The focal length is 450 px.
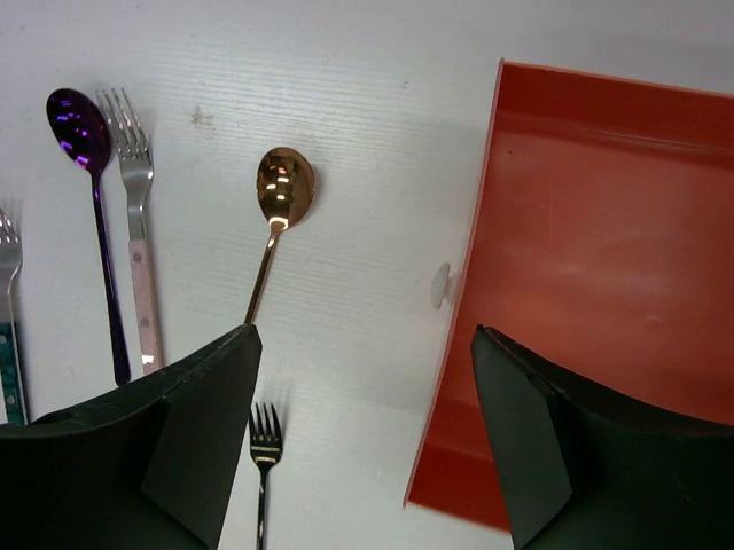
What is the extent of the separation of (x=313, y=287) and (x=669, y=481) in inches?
10.46

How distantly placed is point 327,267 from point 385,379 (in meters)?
0.086

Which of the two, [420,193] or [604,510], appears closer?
[604,510]

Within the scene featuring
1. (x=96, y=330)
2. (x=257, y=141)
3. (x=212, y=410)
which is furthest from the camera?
(x=96, y=330)

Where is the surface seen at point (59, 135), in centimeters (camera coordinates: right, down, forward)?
(-20.2, -9.1, 29.6)

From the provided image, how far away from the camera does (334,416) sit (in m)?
0.313

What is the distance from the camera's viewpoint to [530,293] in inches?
9.06

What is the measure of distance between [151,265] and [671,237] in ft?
1.035

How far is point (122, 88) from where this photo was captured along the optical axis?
1.023 feet

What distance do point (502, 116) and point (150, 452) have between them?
213 mm

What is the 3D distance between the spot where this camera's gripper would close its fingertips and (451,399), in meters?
0.118

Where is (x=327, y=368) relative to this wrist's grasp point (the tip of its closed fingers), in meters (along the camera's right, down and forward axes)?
(-0.024, 0.045, 0.162)

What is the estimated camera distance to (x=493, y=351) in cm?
12.3

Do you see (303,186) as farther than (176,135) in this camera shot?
No

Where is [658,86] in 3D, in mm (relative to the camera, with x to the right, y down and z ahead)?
(110, -69, 166)

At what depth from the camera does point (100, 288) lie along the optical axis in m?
0.325

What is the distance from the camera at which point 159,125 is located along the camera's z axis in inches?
12.24

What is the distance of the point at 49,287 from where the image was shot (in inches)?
12.97

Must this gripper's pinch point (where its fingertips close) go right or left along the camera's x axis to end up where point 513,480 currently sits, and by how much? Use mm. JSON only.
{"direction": "right", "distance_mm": 36}

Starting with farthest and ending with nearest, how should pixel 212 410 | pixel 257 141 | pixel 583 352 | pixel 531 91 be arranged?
pixel 257 141 → pixel 583 352 → pixel 531 91 → pixel 212 410

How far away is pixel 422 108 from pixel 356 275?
0.117m

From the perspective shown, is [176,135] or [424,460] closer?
[424,460]

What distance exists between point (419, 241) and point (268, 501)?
0.704 ft

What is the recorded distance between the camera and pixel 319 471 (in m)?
0.317

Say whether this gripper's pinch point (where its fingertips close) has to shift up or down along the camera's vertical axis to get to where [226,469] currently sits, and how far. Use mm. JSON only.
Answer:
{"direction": "down", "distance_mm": 31}

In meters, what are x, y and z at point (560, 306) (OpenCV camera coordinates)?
(0.100, 0.017, 0.227)

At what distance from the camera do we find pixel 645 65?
0.274 m
